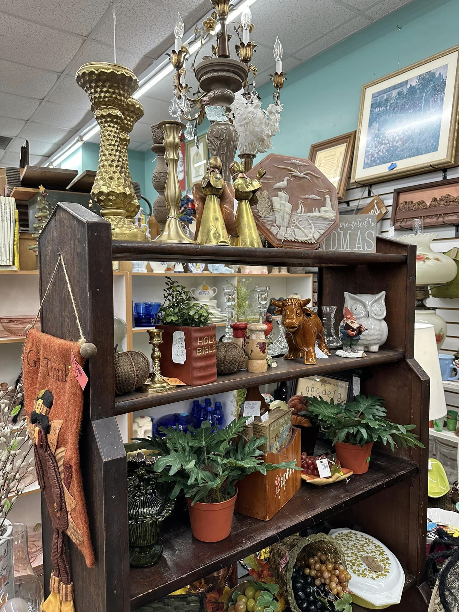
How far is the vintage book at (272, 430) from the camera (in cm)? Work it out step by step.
Endpoints: (275, 408), (275, 453)
Physical size: about 13.1 cm
Size in pixels = 453 - 408 = 45 px
Focal length: about 410 px
Distance from the camera = focal length * physical size / size in pixels = 410 * 13.1 / 45 = 119.4 cm
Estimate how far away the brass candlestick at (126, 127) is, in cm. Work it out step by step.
Endpoints: (133, 97), (127, 218)
Physical size: about 31.8 cm
Size in pixels = sqrt((133 - 127)^2 + (218 - 97)^2) = 121 px
Distance from the camera = focal length * physical size / size in pixels = 410 * 31.8 / 121 = 107.8 cm
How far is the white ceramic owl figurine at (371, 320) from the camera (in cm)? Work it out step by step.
Endpoints: (365, 294), (365, 351)
Physical size: about 20.6 cm
Size in pixels = 351 - 294 = 57 px
Distance from the camera = focal length * physical size / size in pixels = 410 * 20.6 / 57 = 148.2 cm
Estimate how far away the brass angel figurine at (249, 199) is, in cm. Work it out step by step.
Endpoints: (239, 163), (239, 246)
Physical size: about 23.2 cm
Size in pixels = 246 - 163 = 83 px
Distance from the camera = focal length * physical size / size in pixels = 410 * 23.2 / 83 = 114.6 cm
